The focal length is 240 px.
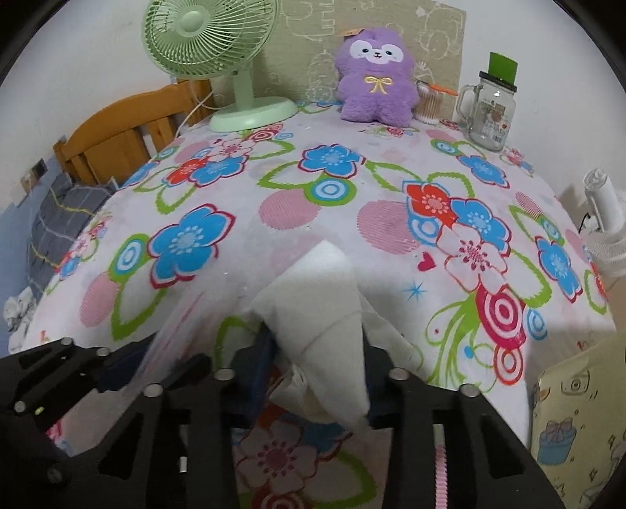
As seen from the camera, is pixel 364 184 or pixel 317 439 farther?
pixel 364 184

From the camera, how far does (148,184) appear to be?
0.262m

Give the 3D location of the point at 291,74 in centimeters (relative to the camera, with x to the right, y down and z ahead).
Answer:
(-4.2, -41.4, 39.1)

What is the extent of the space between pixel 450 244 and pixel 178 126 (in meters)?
0.698

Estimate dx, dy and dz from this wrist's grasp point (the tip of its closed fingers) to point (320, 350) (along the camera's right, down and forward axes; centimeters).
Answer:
(0.2, -0.6, -4.2)

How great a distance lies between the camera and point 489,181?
233 mm

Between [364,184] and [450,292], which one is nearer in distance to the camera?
[450,292]

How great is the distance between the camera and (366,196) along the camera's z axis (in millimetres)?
208

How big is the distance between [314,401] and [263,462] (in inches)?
1.94

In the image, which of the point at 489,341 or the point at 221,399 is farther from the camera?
the point at 489,341

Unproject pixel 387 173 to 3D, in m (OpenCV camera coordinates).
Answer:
(0.081, -0.101, 0.233)

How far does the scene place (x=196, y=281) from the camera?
6.34 inches

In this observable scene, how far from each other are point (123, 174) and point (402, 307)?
0.950 m

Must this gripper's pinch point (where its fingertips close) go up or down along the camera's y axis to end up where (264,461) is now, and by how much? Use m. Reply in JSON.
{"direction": "down", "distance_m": 0.061}

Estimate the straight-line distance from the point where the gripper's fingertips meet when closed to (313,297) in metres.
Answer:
0.034

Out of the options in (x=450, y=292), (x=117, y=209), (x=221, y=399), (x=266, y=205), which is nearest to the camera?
(x=221, y=399)

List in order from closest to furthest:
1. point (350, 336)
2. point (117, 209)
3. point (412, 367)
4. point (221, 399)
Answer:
point (221, 399) → point (350, 336) → point (412, 367) → point (117, 209)

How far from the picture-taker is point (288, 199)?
0.689 feet

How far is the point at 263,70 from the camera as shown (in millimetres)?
388

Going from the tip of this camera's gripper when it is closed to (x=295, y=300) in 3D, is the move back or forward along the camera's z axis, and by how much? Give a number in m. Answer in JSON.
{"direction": "back", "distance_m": 0.024}

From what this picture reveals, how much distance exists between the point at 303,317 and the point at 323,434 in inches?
2.50

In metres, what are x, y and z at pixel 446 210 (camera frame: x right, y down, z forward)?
(0.126, -0.054, 0.195)

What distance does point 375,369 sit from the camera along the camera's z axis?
83 mm

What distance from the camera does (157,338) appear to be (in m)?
0.113

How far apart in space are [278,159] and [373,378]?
25.6cm

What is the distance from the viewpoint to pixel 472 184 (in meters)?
0.225

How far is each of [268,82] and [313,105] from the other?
0.125m
